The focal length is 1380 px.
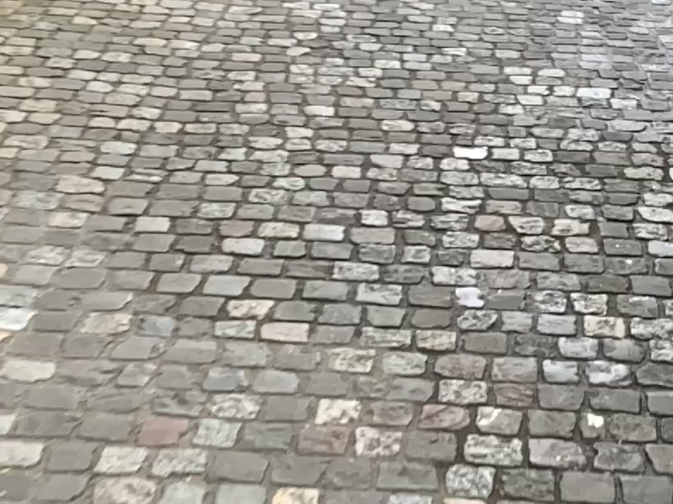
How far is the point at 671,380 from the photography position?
106 inches

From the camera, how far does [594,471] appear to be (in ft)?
7.86

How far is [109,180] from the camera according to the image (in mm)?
3613

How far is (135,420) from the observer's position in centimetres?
255

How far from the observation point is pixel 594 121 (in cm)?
409

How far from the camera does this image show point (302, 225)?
3379 mm

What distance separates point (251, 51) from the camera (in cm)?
469

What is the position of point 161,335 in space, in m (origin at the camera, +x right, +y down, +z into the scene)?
(-0.35, 0.17, 2.86)

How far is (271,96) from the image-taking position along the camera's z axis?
4265mm

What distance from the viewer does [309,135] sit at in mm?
3959

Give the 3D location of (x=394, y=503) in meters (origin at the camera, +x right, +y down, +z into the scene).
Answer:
(0.10, 0.42, 2.30)
